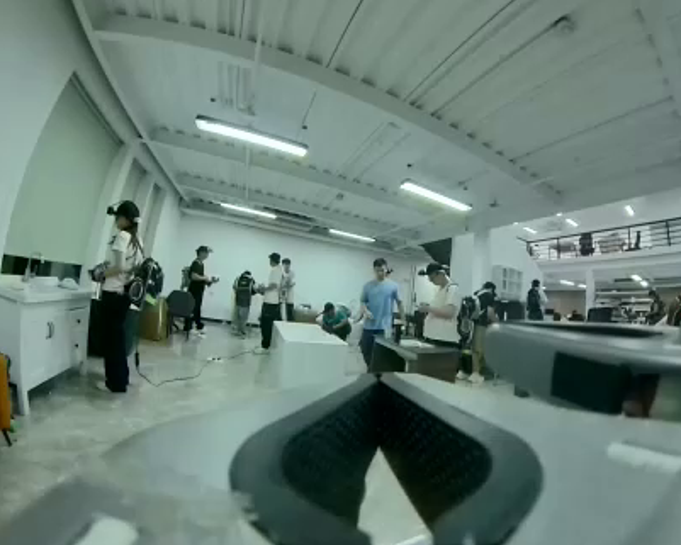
straight-line distance the spot at pixel (450, 101) to the spot at pixel (512, 262) (feet): 13.0
the spot at pixel (330, 218) depth (feet): 15.8
nearer to lens (the spot at pixel (512, 262) / the spot at pixel (440, 189)): spot at pixel (440, 189)
lens-to-spot at pixel (518, 258) distance (feet): 14.8
viewer distance to the spot at pixel (579, 180) (feet): 7.2
